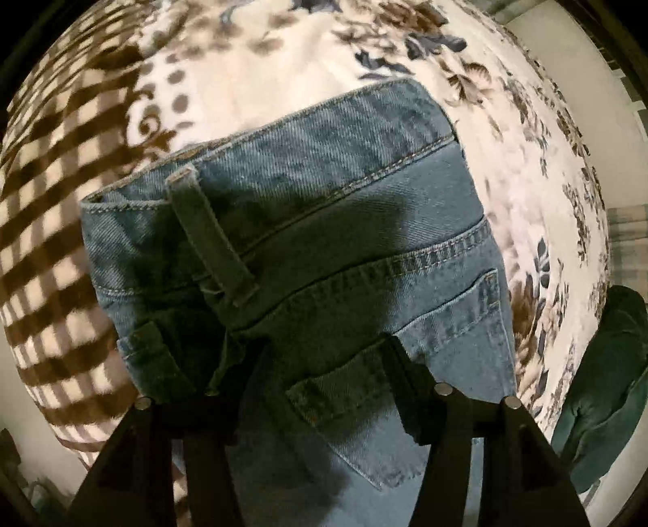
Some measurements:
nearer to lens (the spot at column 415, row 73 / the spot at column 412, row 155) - The spot at column 412, row 155.
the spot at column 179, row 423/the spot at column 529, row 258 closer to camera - The spot at column 179, row 423.
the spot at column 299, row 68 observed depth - 12.7 centimeters.
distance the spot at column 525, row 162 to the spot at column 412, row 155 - 27.2 centimeters.
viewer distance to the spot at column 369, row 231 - 10.7 centimeters.
